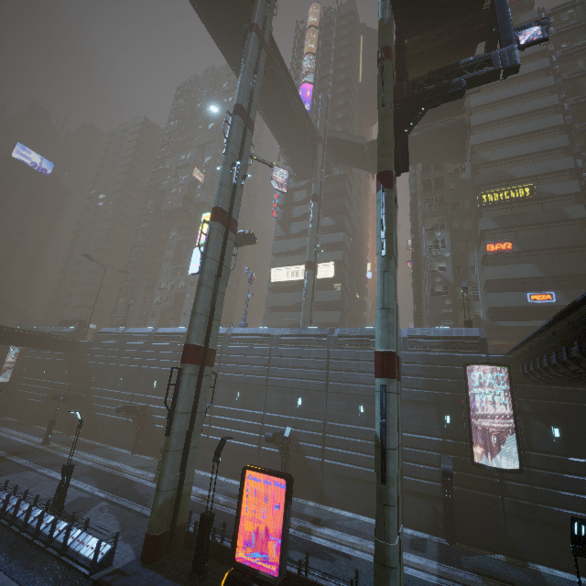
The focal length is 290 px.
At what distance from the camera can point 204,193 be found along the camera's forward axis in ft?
195

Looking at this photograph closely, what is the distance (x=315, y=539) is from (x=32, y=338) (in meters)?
41.6

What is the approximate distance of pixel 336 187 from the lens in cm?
4609

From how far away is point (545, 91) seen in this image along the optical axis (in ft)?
115

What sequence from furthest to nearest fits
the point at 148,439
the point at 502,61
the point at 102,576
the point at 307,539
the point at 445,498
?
1. the point at 148,439
2. the point at 445,498
3. the point at 307,539
4. the point at 502,61
5. the point at 102,576

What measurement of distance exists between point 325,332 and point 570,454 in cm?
1801

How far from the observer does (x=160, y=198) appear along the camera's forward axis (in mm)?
68562

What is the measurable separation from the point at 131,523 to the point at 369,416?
56.2 ft

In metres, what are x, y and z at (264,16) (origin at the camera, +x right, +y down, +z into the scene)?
(-2.56, -24.58, 26.00)

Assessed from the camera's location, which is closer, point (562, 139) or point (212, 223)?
point (212, 223)

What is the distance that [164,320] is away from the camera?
194 feet

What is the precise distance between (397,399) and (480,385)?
1220 cm

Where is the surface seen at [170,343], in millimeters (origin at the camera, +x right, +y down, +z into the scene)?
(-14745, 6130, 35344)

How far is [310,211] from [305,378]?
784 inches

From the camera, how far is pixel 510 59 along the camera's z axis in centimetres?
1505

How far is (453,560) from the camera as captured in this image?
54.1ft

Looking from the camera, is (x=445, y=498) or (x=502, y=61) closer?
(x=502, y=61)

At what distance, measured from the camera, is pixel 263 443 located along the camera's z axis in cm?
2611

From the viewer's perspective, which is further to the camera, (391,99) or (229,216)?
(229,216)

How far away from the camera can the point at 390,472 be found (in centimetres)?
1069

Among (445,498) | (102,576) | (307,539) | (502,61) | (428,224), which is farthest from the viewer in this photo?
(428,224)

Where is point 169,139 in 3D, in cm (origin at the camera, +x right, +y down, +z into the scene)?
(-3284, -4089, 7812)

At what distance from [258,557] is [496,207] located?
38804 mm
